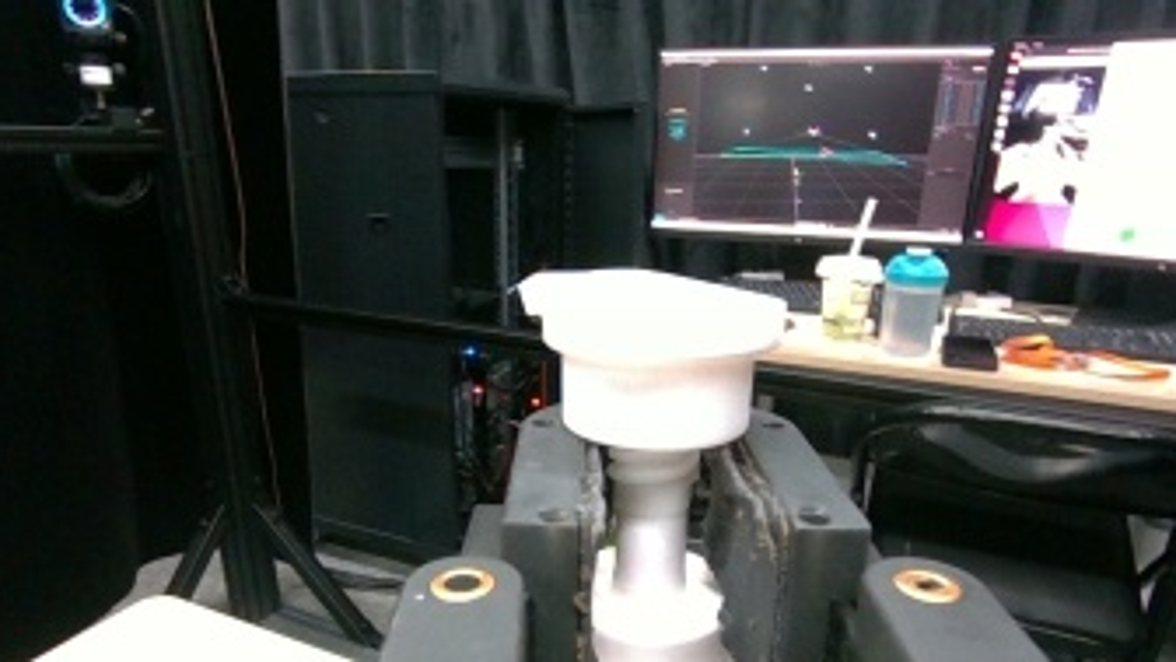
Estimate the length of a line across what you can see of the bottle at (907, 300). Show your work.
Real size ~ 7.9 cm
Opposite edges: (885, 297), (940, 306)
Size in pixels = sqrt((940 - 885)**2 + (306 - 297)**2) = 56 px
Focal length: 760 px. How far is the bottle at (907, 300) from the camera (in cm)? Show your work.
Distance from the camera = focal length * real size / size in pixels = 760 * 7.9 / 56 = 107.2 cm
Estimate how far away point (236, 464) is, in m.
1.593
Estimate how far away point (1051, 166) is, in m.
1.303
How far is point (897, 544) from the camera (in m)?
1.221
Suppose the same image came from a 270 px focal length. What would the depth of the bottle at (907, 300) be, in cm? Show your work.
Distance from the camera = focal length * real size / size in pixels = 270 * 7.9 / 56 = 38.1 cm
